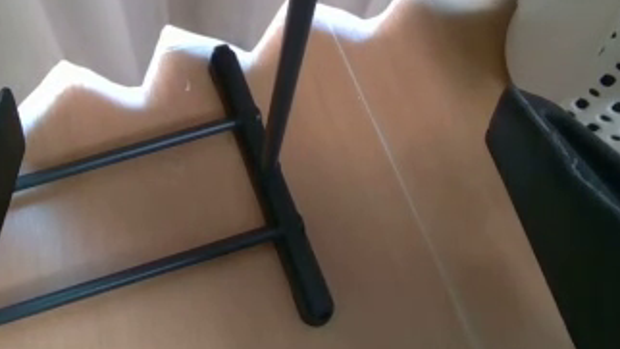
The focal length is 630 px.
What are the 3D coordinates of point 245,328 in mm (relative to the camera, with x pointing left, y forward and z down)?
(81, 773, 185)

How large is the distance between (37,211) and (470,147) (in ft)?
1.956

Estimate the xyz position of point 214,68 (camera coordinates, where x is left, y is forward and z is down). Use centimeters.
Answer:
(14.0, 90.0, -15.4)

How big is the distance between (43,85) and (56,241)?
23.7cm

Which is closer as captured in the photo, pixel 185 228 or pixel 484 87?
pixel 185 228

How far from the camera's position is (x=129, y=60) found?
2.631 ft

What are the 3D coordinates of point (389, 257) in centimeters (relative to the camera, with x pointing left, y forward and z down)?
(-9.7, 83.8, 10.4)

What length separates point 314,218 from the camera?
0.843 meters

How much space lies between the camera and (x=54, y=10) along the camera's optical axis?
71.8 centimetres

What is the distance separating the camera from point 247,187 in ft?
2.771

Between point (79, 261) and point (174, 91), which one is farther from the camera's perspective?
point (174, 91)

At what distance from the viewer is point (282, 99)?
65.0cm

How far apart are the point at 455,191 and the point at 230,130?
1.032 ft

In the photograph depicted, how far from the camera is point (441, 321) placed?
81.6 centimetres

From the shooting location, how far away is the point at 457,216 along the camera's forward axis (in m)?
0.875

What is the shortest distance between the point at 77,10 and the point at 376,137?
0.437m

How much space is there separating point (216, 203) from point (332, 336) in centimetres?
21.9

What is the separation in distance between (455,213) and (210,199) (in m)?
0.324

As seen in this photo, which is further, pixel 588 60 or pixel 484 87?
pixel 484 87

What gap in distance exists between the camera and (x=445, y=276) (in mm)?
839

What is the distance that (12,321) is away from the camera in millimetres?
719
